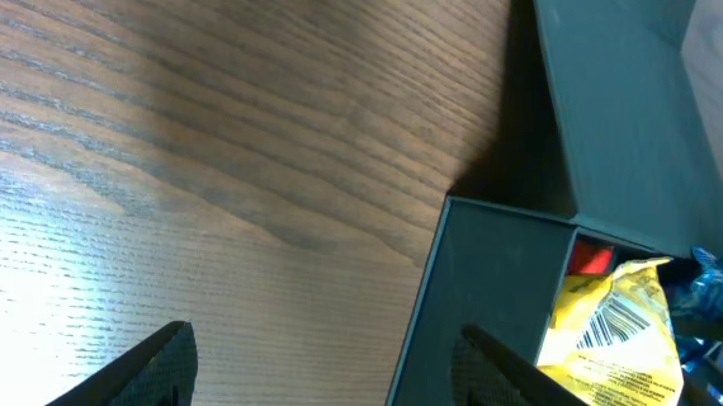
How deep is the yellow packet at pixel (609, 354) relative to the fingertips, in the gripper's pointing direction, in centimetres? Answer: 8.0 centimetres
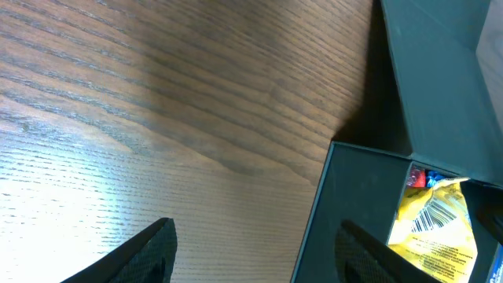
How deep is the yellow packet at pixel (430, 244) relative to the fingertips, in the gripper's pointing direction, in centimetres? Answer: 8.6 centimetres
